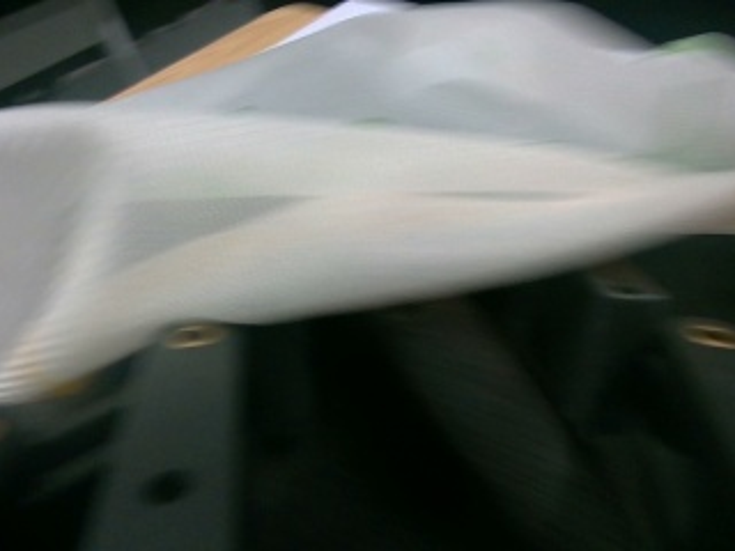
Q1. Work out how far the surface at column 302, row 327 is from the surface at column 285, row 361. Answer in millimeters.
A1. 7 mm

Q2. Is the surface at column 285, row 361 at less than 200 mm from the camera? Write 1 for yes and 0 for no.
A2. 1

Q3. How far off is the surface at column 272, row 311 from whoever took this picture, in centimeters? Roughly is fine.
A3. 9 cm

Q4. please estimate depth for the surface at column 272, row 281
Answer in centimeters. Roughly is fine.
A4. 9 cm

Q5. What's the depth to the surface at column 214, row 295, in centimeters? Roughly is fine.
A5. 9 cm

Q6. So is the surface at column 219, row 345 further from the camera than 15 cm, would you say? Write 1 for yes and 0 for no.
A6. 0

